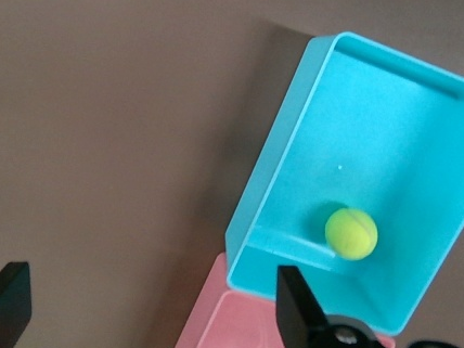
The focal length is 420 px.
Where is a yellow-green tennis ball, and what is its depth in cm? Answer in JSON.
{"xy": [352, 232], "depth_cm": 52.6}
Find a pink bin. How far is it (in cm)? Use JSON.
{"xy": [236, 337], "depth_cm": 60.7}
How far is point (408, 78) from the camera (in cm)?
51.1
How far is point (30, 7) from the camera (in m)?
0.483
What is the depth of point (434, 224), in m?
0.510
